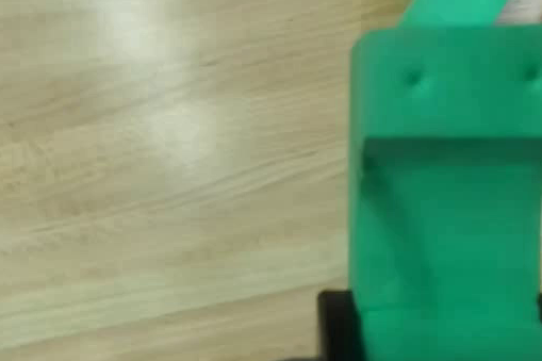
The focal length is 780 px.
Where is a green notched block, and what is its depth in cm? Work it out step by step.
Pixel: (456, 217)
Edges: (350, 235), (540, 240)
Size in pixels = sqrt((540 - 350)^2 + (240 - 235)^2) = 190 px
Actual size: about 3.7 cm
Distance = focal length * actual size / size in pixels = 780 * 3.7 / 190 = 15.2 cm
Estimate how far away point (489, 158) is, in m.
0.147
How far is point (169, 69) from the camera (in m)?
0.398
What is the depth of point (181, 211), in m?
0.404
